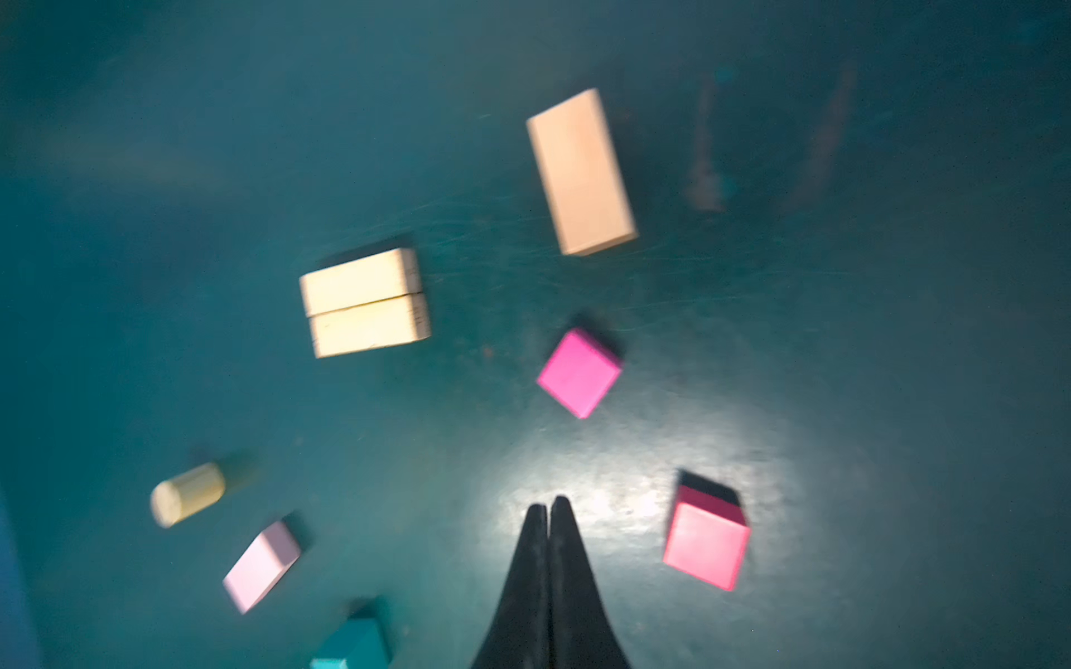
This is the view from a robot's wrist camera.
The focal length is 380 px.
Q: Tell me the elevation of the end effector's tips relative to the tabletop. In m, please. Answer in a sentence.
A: To bring its tips level with the tabletop, the hand must descend 0.11 metres.
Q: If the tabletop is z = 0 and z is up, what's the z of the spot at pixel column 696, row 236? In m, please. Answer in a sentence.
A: The spot at pixel column 696, row 236 is 0.00 metres above the tabletop.
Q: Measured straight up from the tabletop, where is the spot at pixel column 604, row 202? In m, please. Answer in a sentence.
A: The spot at pixel column 604, row 202 is 0.03 metres above the tabletop.
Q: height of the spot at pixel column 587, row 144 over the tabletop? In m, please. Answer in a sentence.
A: The spot at pixel column 587, row 144 is 0.03 metres above the tabletop.
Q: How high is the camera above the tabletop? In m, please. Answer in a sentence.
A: The camera is 0.19 metres above the tabletop.
